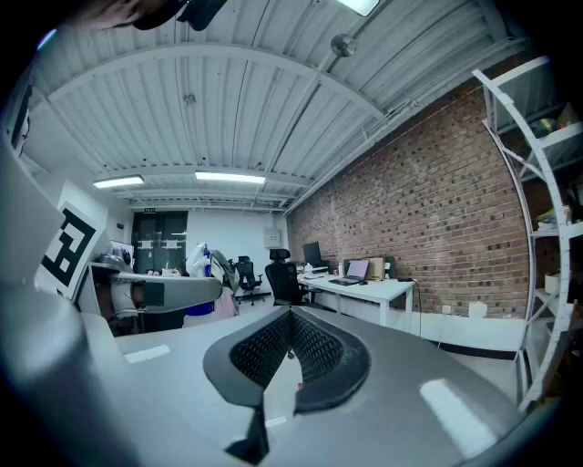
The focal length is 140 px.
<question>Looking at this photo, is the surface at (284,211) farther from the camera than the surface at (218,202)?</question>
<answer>Yes</answer>
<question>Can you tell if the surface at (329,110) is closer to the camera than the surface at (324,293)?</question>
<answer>Yes</answer>
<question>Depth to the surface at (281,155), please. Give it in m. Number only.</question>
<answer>2.19</answer>
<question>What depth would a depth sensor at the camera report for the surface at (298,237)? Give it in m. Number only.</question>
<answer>3.58</answer>
